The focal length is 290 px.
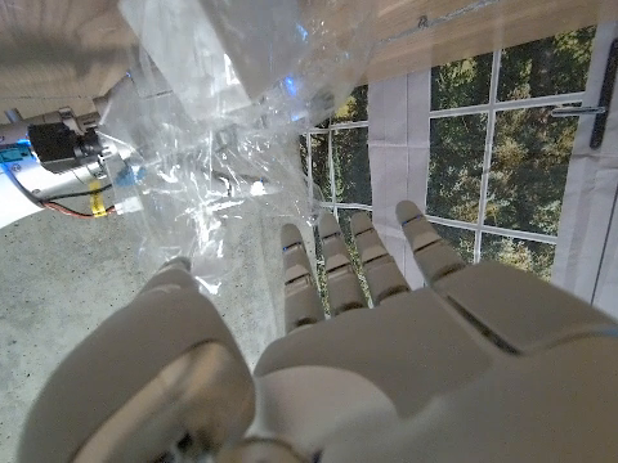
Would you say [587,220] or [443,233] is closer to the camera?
[587,220]

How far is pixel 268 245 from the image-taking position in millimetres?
944

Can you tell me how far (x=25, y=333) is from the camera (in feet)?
1.956

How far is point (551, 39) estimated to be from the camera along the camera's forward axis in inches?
16.64

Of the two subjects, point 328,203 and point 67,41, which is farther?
point 328,203

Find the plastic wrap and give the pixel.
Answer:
(201, 153)

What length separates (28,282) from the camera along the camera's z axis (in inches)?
23.18

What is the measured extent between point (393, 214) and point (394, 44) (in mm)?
401

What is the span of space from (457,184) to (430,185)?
0.187 ft

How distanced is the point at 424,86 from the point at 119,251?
0.757m

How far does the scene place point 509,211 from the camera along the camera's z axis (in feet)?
1.668

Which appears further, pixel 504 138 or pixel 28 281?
pixel 28 281

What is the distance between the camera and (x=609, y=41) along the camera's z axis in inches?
15.00

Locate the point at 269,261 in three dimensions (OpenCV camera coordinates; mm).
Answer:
(-132, 95, 960)

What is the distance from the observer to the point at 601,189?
1.354 ft

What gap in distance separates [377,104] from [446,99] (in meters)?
0.157

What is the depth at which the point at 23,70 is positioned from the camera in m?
0.284

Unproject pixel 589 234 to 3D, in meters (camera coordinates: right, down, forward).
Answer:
(0.421, 0.005, 0.434)
